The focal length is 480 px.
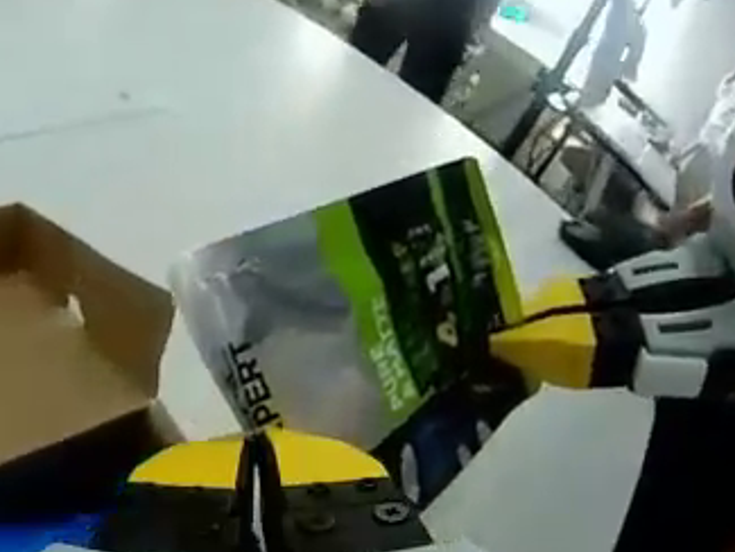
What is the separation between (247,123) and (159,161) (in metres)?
0.126

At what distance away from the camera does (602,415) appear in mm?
400

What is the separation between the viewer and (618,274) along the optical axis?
207 millimetres

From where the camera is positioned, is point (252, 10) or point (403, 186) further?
point (252, 10)

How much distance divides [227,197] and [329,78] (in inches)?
13.40

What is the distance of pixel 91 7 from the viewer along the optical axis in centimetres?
50.7

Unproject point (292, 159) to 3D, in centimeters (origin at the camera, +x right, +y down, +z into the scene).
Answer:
(-7.1, -11.3, 44.9)

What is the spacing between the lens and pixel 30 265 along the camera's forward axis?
0.705 ft

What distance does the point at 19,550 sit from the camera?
10.2 cm

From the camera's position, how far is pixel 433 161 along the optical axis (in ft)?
1.897

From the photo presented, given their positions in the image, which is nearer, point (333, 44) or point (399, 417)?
point (399, 417)

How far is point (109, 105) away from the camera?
0.381 m

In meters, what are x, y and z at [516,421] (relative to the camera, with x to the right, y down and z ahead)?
(0.119, 0.113, 0.348)

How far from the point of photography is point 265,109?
0.493 m

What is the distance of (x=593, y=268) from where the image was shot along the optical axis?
1.929ft

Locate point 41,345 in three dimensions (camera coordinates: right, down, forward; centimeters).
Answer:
(-13.4, 3.3, 16.6)

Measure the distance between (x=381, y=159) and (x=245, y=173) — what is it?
17.7 centimetres

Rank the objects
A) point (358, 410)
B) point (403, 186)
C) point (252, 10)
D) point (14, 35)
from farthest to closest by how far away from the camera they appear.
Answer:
point (252, 10) → point (14, 35) → point (403, 186) → point (358, 410)

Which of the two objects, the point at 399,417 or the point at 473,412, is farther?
the point at 473,412

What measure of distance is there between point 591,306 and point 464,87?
3043 millimetres

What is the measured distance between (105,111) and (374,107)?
1.179 ft

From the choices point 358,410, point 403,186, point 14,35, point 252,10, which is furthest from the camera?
point 252,10

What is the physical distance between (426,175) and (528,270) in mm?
353
